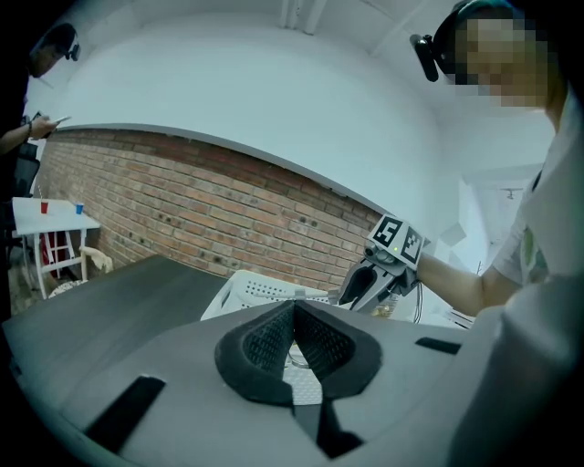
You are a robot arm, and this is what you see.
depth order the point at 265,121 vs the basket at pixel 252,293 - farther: the point at 265,121
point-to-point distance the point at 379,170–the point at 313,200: 456mm
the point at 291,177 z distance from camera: 741mm
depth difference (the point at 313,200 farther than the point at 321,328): 709mm
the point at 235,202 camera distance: 687mm
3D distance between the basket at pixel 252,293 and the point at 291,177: 621mm
